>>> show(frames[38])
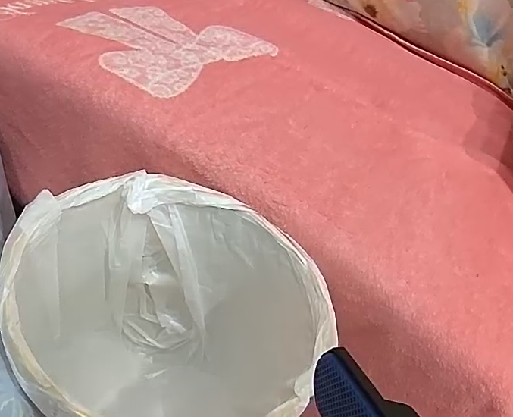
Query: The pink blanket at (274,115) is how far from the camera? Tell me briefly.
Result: The camera is 50.9 centimetres from the pink blanket at (274,115).
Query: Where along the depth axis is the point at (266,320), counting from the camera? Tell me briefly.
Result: It's roughly 42.5 centimetres from the lens.
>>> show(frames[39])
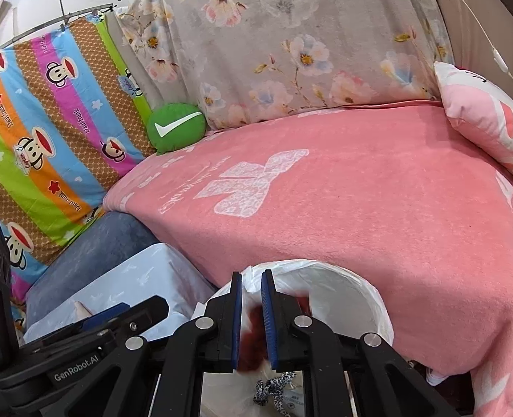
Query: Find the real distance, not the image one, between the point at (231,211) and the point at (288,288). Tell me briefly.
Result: Roughly 18.3 centimetres in a straight line.
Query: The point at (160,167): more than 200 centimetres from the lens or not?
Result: no
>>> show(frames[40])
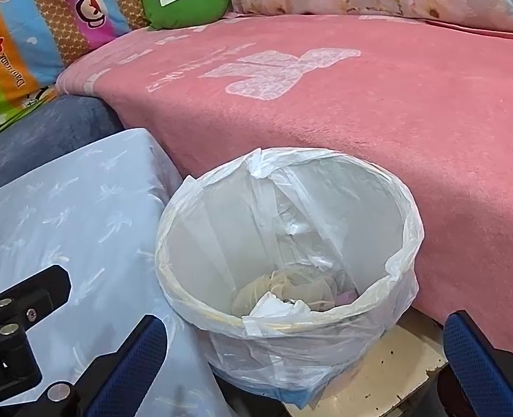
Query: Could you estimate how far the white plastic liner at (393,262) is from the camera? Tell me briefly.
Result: 24.7 centimetres or so.
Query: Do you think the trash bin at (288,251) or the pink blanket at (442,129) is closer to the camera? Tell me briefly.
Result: It's the pink blanket.
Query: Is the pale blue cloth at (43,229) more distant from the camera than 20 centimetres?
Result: yes
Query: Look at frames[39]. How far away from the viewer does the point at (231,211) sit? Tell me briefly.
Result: Roughly 42.8 centimetres from the viewpoint.
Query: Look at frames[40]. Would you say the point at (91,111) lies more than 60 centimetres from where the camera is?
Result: yes
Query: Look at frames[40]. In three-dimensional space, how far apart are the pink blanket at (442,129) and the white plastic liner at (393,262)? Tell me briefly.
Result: My estimate is 20.0 centimetres.
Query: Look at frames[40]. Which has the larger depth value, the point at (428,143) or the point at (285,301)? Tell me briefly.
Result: Farther: the point at (285,301)
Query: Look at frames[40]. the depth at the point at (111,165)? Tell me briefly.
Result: Roughly 50.5 centimetres.
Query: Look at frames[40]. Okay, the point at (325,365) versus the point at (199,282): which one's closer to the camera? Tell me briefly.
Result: That's the point at (325,365).
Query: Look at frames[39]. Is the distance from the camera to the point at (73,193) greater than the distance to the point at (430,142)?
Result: yes
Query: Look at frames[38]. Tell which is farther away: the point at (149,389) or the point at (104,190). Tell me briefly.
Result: Probably the point at (149,389).
